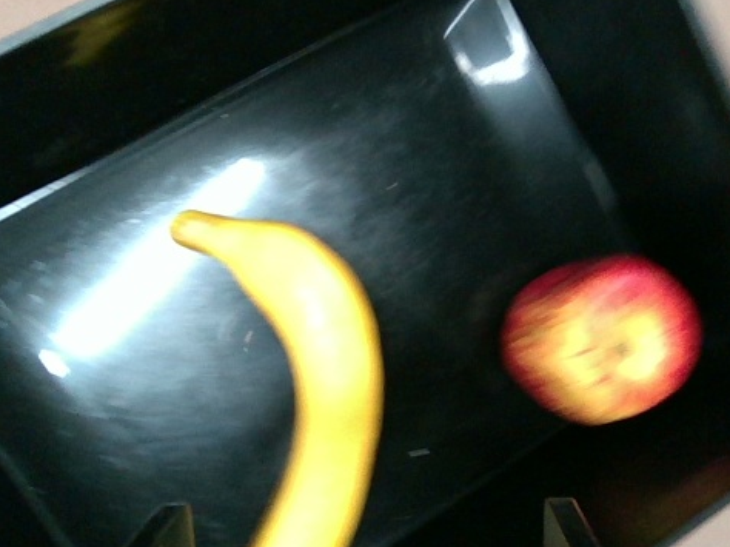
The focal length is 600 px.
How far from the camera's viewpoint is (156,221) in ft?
0.88

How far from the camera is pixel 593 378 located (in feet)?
0.73

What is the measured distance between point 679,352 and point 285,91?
20.2 cm

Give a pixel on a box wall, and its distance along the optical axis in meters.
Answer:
(729, 236), 0.231 meters

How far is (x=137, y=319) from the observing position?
0.27 metres

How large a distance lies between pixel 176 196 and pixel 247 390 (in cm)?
9.2

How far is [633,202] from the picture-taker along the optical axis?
27.6cm

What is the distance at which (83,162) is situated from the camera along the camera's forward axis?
0.26 m

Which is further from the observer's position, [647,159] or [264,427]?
[264,427]

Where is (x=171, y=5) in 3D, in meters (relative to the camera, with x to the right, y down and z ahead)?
(-0.058, -0.080, 0.185)

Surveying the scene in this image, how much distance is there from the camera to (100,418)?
26.7 centimetres

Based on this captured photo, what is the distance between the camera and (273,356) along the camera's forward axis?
10.85 inches

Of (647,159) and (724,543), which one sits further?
(724,543)

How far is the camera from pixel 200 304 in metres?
0.27

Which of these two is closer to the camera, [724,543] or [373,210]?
[373,210]

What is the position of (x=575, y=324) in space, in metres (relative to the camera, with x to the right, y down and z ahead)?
(0.082, 0.020, 0.226)

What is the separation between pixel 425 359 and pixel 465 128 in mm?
112

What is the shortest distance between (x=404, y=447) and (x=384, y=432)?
0.041ft
